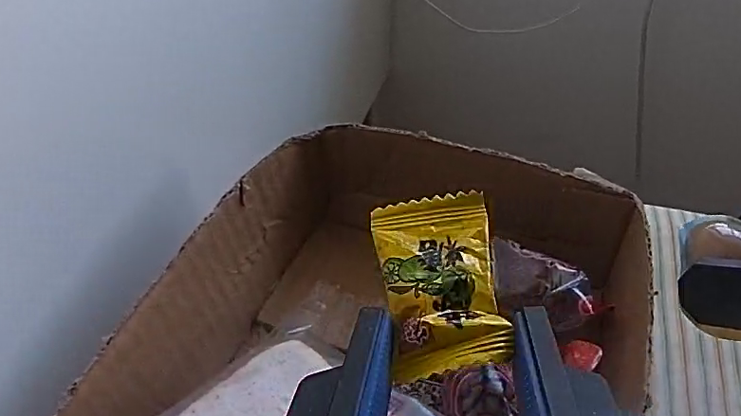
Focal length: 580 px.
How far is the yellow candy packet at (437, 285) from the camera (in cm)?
12.5
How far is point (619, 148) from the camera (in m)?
0.706
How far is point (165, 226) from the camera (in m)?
0.265
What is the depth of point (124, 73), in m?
0.214
